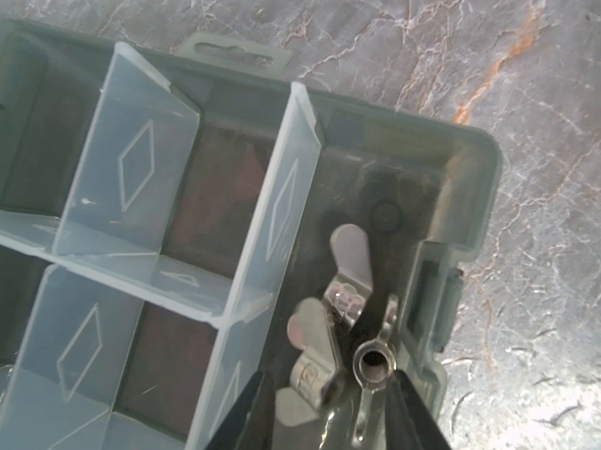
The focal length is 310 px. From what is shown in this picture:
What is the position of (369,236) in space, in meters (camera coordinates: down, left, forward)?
(0.005, -0.033, 0.142)

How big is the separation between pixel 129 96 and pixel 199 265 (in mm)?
76

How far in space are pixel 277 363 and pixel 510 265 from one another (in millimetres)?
112

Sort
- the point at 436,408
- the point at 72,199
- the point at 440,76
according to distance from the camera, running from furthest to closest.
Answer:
1. the point at 440,76
2. the point at 72,199
3. the point at 436,408

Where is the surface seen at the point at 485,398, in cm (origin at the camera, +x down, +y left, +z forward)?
(7.0, -8.0, 12.9)

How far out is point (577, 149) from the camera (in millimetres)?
126

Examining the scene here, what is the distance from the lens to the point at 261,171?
0.155 meters

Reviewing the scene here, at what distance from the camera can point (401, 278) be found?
138 mm

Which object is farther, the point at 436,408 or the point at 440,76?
the point at 440,76

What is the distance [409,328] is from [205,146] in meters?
0.125

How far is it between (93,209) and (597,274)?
201 millimetres

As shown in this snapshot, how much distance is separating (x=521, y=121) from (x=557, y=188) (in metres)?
0.032

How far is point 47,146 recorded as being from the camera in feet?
0.531

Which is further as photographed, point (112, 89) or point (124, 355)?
point (124, 355)

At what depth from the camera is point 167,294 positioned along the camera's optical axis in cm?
10.3

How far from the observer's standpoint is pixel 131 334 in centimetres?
16.0

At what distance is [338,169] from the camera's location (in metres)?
0.145

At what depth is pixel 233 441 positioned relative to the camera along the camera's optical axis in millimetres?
69

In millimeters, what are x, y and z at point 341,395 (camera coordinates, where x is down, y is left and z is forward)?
(71, -19, 141)

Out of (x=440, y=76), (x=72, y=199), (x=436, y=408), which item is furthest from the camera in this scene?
(x=440, y=76)

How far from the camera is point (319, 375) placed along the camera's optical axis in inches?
5.03

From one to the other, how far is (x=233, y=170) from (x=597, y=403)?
0.185 metres

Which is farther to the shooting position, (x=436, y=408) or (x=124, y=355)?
(x=124, y=355)
